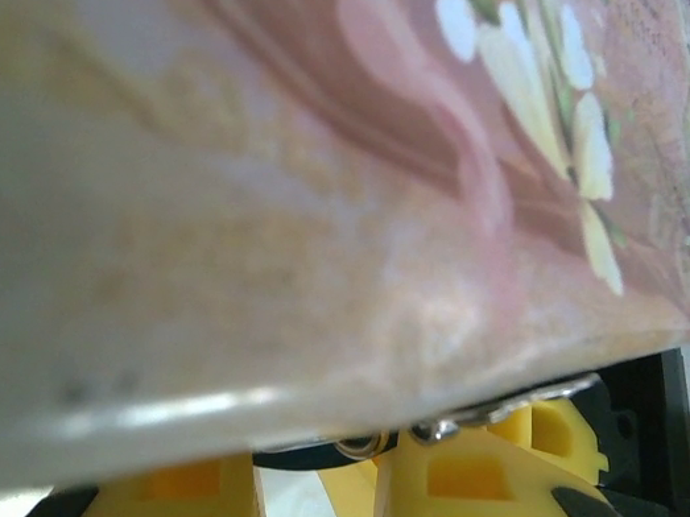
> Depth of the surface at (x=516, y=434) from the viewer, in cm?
12 centimeters.
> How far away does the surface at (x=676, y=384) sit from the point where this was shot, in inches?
6 inches.
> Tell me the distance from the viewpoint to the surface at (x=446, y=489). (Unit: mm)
72 millimeters.
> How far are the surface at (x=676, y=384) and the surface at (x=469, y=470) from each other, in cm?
10 centimeters.
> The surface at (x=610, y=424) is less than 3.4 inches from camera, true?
No.
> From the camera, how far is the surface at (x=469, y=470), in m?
0.07 meters.
